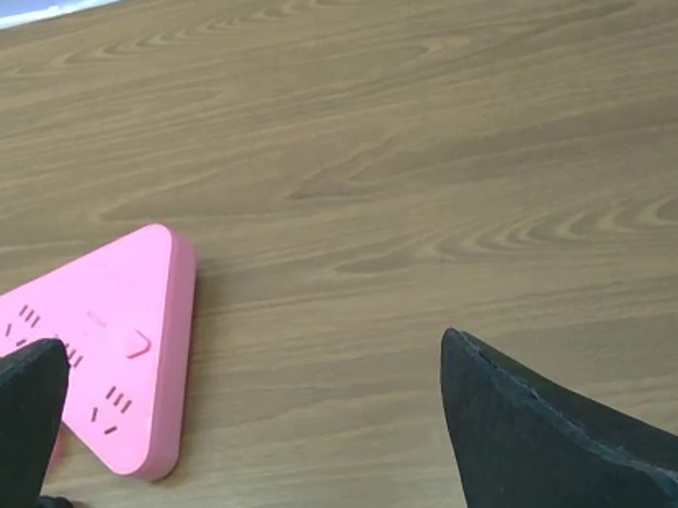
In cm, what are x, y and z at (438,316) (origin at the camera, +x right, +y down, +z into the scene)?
(5.3, 3.4, 35.4)

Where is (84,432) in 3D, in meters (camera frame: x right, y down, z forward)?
(-0.131, 0.091, 0.318)

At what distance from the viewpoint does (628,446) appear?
0.281 feet

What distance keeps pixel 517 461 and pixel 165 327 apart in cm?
25.3

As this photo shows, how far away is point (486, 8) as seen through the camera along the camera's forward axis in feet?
1.54

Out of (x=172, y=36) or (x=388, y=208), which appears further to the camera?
(x=172, y=36)

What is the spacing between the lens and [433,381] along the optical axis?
336mm

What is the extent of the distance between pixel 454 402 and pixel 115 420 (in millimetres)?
230

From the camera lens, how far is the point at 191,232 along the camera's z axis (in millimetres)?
408

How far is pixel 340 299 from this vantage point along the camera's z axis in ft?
1.21

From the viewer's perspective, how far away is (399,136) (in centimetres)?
42.2

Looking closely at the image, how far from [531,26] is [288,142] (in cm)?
18.3

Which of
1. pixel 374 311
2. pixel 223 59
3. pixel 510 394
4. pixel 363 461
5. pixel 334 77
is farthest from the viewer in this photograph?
pixel 223 59

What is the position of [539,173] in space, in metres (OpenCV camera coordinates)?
(0.116, -0.047, 0.390)

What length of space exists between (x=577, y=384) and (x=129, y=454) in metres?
0.22

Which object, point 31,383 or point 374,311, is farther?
point 374,311

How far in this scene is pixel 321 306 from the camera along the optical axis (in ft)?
1.21

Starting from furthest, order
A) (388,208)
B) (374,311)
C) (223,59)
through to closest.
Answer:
(223,59), (388,208), (374,311)

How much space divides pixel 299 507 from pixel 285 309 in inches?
4.30

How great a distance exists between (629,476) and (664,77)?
0.40 meters

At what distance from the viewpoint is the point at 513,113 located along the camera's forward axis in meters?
0.42

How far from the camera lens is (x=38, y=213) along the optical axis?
0.44 metres

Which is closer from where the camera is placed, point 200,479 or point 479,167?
point 200,479
